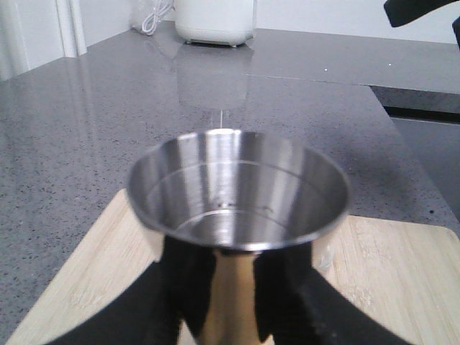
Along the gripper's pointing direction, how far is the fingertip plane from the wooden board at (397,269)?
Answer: Approximately 4.1 in.
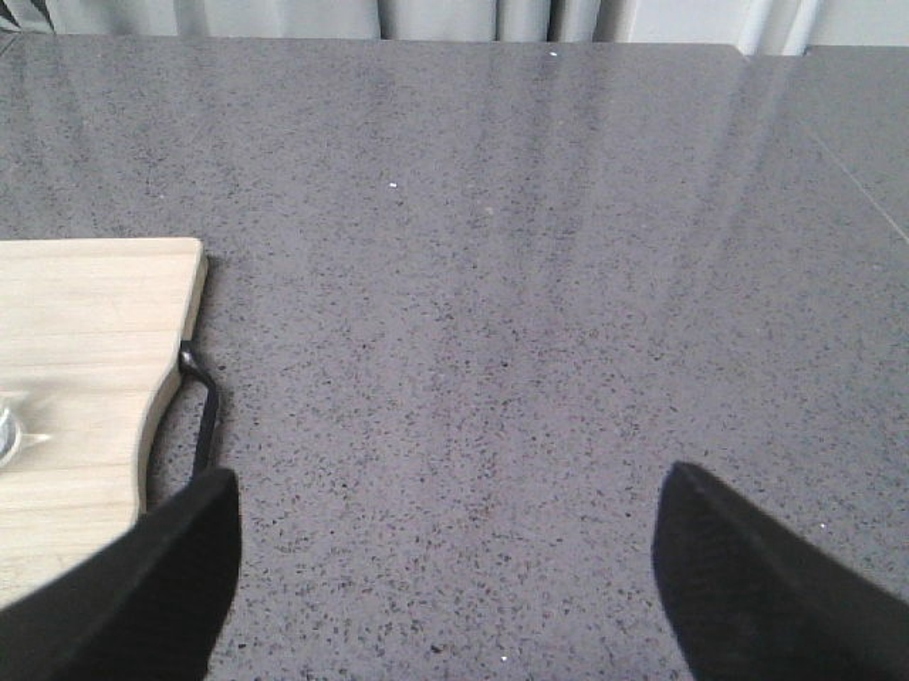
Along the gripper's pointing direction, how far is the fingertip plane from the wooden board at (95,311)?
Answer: Approximately 9.5 in.
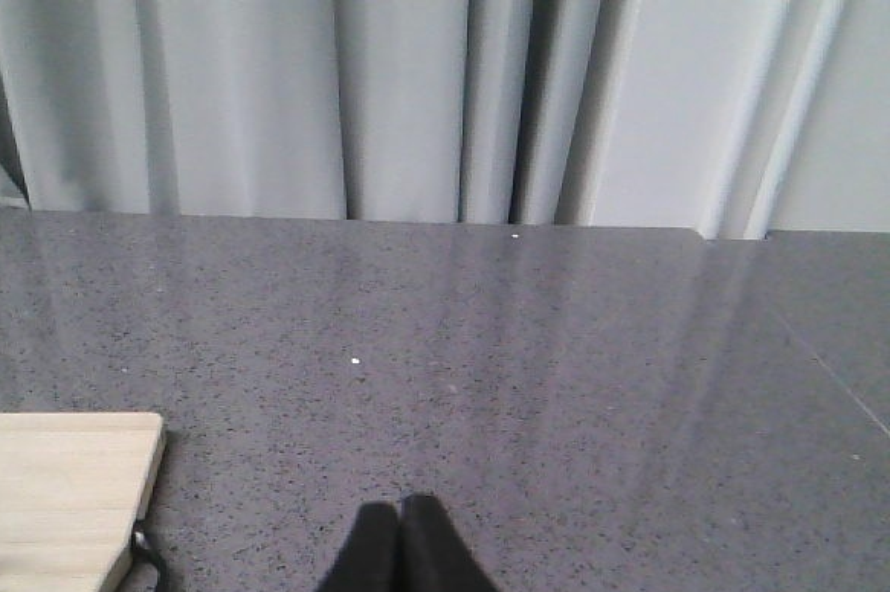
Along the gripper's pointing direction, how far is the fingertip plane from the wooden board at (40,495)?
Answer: Approximately 8.9 in.
